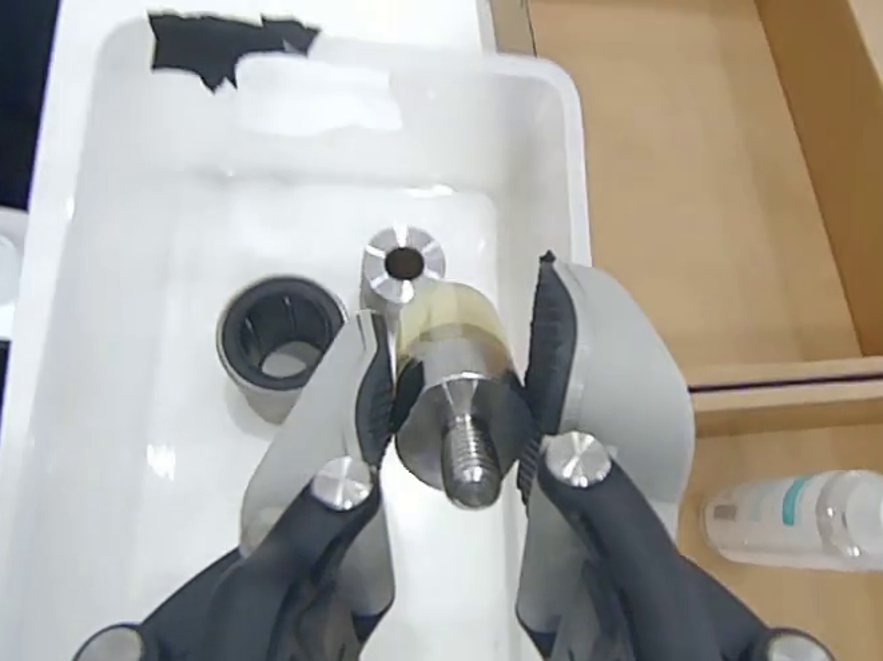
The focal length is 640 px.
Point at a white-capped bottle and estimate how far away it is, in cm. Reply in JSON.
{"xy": [858, 520], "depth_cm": 23.3}
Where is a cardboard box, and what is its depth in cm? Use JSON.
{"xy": [834, 148], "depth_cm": 39.8}
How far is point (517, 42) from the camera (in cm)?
35.6
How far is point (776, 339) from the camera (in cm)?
37.1
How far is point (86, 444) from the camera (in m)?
0.24
